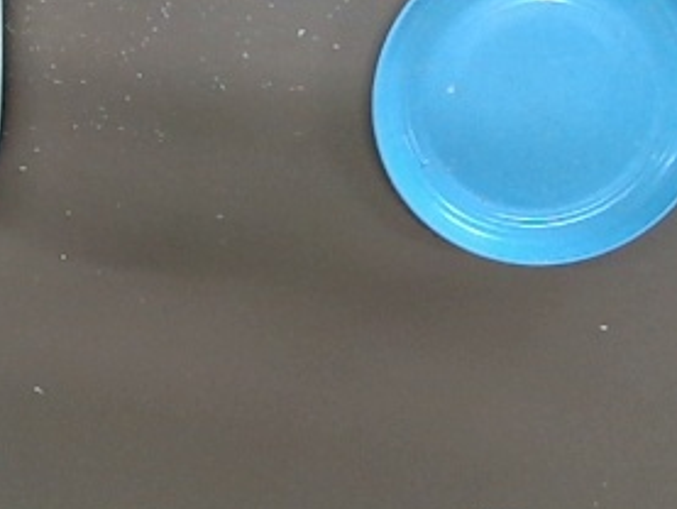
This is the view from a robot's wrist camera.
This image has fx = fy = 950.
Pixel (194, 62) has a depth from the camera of 22.4 inches.
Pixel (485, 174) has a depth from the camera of 23.0 inches.
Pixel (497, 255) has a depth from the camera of 23.0 inches.
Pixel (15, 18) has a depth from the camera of 22.1 inches.
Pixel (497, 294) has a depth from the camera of 24.5 inches.
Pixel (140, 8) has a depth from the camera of 22.0 inches.
